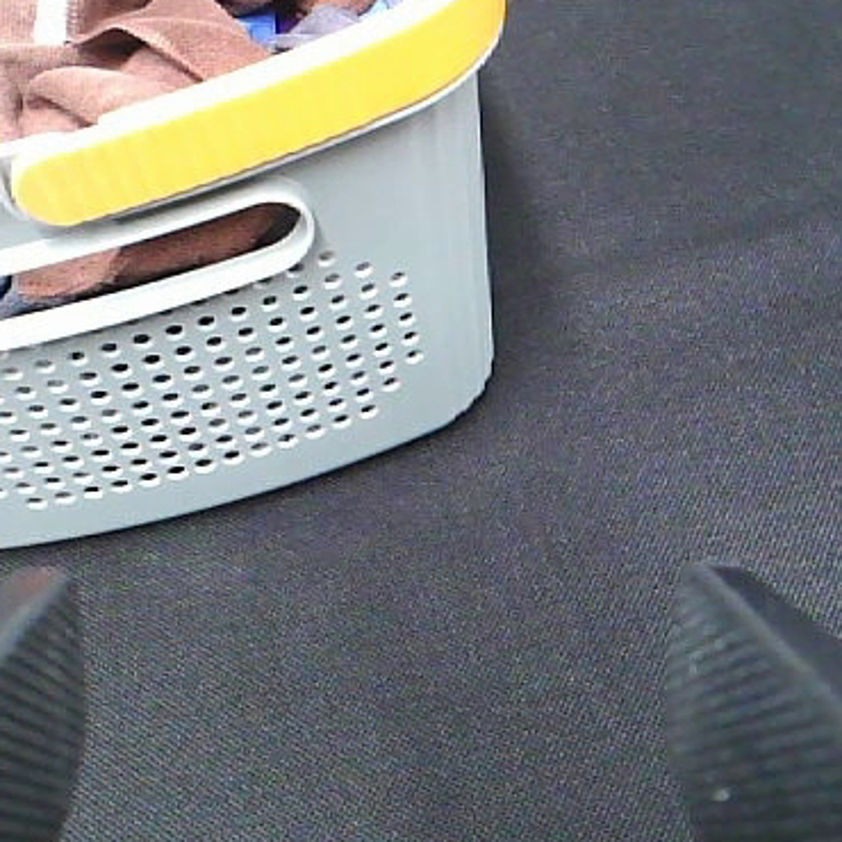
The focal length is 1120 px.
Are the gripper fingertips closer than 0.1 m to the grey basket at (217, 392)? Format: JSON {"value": false}
